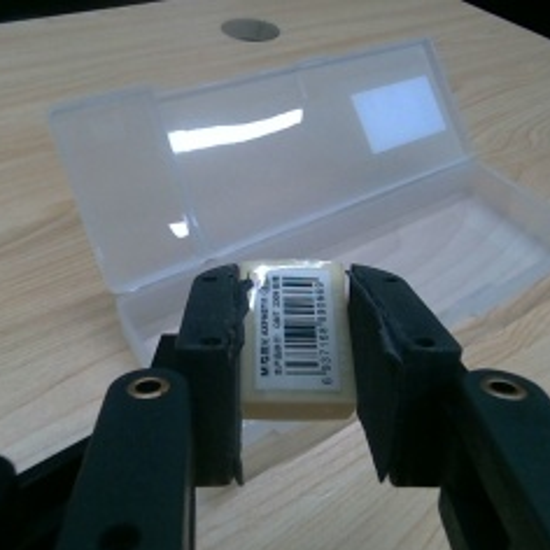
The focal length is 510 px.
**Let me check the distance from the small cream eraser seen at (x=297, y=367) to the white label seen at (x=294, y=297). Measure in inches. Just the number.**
0.7

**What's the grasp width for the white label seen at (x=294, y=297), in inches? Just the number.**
0.6

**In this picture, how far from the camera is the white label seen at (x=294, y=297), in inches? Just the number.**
4.1

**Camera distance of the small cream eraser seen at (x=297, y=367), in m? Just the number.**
0.093

